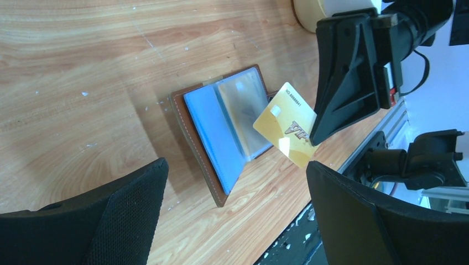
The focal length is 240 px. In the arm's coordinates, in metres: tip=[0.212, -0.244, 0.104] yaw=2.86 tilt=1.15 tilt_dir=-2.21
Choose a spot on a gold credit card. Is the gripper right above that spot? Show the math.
Gold credit card: at (283, 123)
Going straight down, the gripper lands at: (196, 165)
Error right in the picture ≈ 0.083 m
Error up in the picture ≈ 0.043 m
Picture right, in the arm's axes = (cos(yaw), sin(yaw)) = (cos(2.86), sin(2.86)) = (-0.961, 0.278)
Picture up, in the arm's axes = (-sin(yaw), cos(yaw)) = (-0.278, -0.961)
Move = error right × picture right + error up × picture up = 0.083 × (-0.961, 0.278) + 0.043 × (-0.278, -0.961) = (-0.092, -0.018) m
Goal = tip + move = (0.212, -0.244) + (-0.092, -0.018) = (0.120, -0.262) m
Distance to move = √((-0.092)² + (-0.018)²) = 0.094 m
Lined up (within 0.02 m)? 0.094 ≥ 0.02, so no
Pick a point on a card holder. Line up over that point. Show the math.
Card holder: at (181, 107)
Going straight down, the gripper lands at: (196, 165)
Error right in the picture ≈ -0.017 m
Error up in the picture ≈ 0.044 m
Picture right, in the arm's axes = (cos(yaw), sin(yaw)) = (cos(2.86), sin(2.86)) = (-0.961, 0.278)
Picture up, in the arm's axes = (-sin(yaw), cos(yaw)) = (-0.278, -0.961)
Move = error right × picture right + error up × picture up = -0.017 × (-0.961, 0.278) + 0.044 × (-0.278, -0.961) = (0.004, -0.047) m
Goal = tip + move = (0.212, -0.244) + (0.004, -0.047) = (0.216, -0.291) m
Distance to move = √(0.004² + (-0.047)²) = 0.047 m
Lined up already (within 0.02 m)? 0.047 ≥ 0.02, so no
